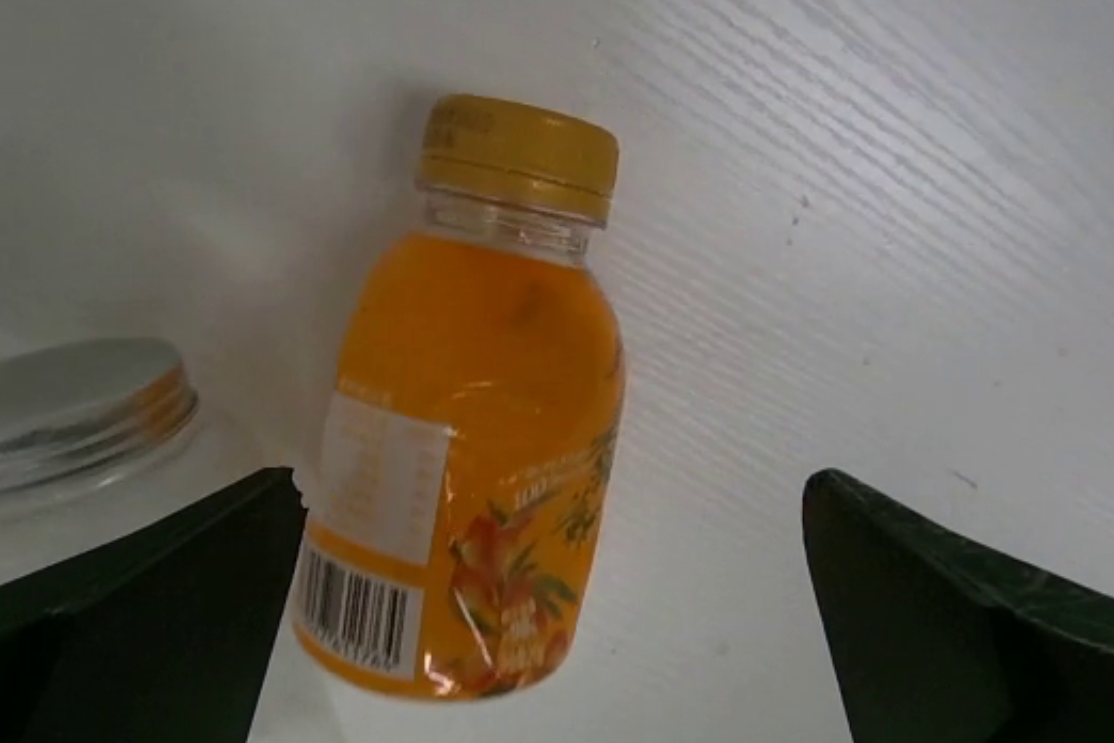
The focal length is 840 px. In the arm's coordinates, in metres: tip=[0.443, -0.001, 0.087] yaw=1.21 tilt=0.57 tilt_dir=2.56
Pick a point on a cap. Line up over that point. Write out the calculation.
Cap: pixel (494, 148)
Going straight down, the gripper lands at: (544, 463)
Offset right in the image ≈ -0.006 m
Offset up in the image ≈ 0.056 m
Image right, in the arm's axes = (cos(yaw), sin(yaw)) = (cos(1.21), sin(1.21)) = (0.353, 0.936)
Image up, in the arm's axes = (-sin(yaw), cos(yaw)) = (-0.936, 0.353)
Move = offset right × image right + offset up × image up = -0.006 × (0.353, 0.936) + 0.056 × (-0.936, 0.353) = (-0.055, 0.014) m
New position = tip + move = (0.443, -0.001) + (-0.055, 0.014) = (0.388, 0.013) m
Length of the move = √((-0.055)² + 0.014²) = 0.057 m
Lined up before moving (within 0.02 m)? 0.057 ≥ 0.02, so no
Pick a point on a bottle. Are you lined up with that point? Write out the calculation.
Bottle: pixel (479, 391)
Going straight down, the gripper lands at: (544, 463)
Offset right in the image ≈ -0.012 m
Offset up in the image ≈ 0.015 m
Image right, in the arm's axes = (cos(yaw), sin(yaw)) = (cos(1.21), sin(1.21)) = (0.353, 0.936)
Image up, in the arm's axes = (-sin(yaw), cos(yaw)) = (-0.936, 0.353)
Move = offset right × image right + offset up × image up = -0.012 × (0.353, 0.936) + 0.015 × (-0.936, 0.353) = (-0.018, -0.006) m
New position = tip + move = (0.443, -0.001) + (-0.018, -0.006) = (0.425, -0.007) m
Length of the move = √((-0.018)² + (-0.006)²) = 0.019 m
Lined up (within 0.02 m)? 0.019 < 0.02, so yes
